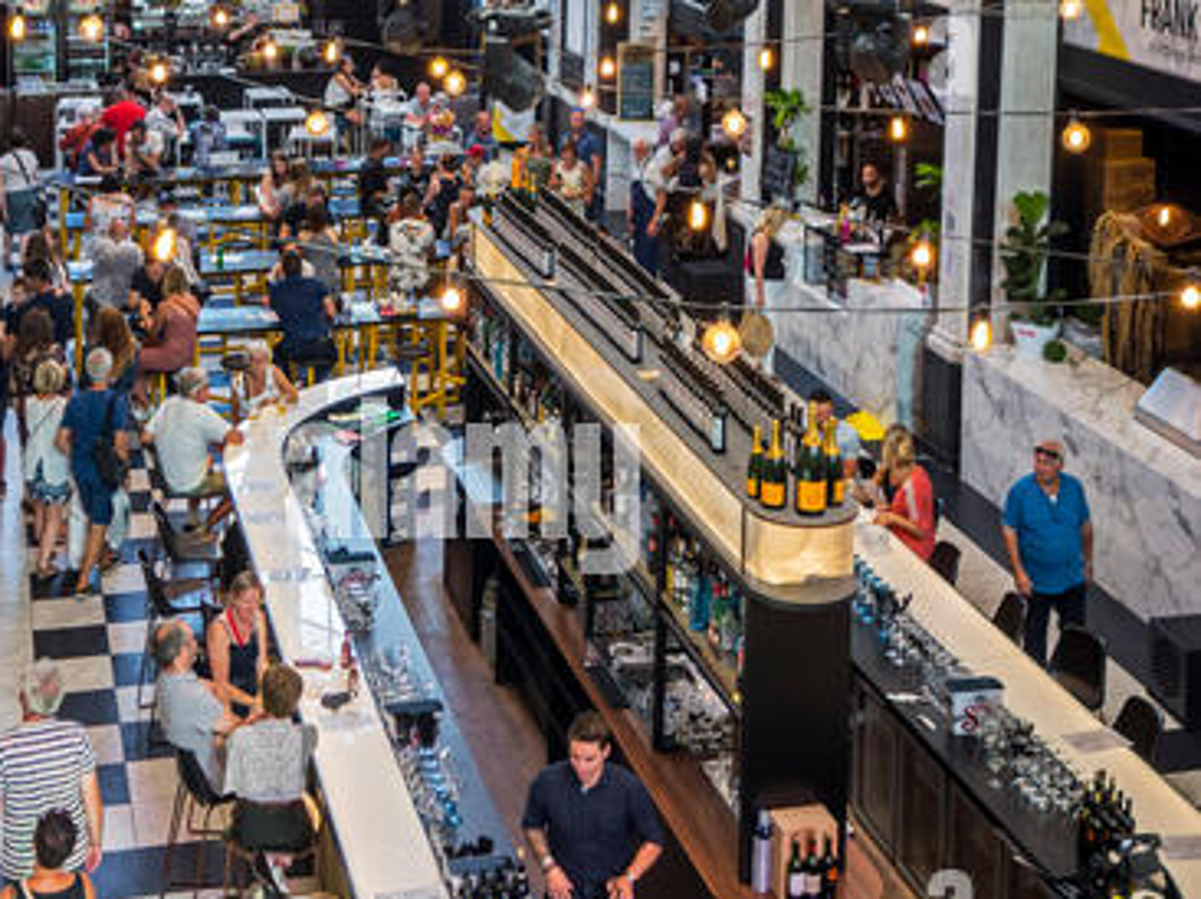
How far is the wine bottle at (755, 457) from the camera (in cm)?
784.6
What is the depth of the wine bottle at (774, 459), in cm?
778.9
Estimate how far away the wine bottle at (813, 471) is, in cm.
773.8
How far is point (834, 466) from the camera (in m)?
7.770
